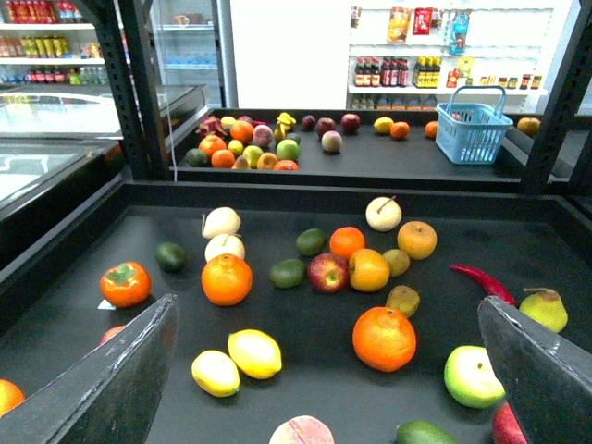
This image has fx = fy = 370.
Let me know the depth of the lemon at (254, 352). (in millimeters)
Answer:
565 mm
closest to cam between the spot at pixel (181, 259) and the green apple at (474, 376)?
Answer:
The green apple at (474, 376)
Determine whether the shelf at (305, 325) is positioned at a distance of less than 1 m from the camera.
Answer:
Yes
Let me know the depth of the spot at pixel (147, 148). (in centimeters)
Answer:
105.3 cm
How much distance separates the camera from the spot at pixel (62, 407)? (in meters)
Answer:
0.062 m
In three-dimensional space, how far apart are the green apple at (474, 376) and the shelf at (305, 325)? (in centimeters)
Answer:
28.4 cm
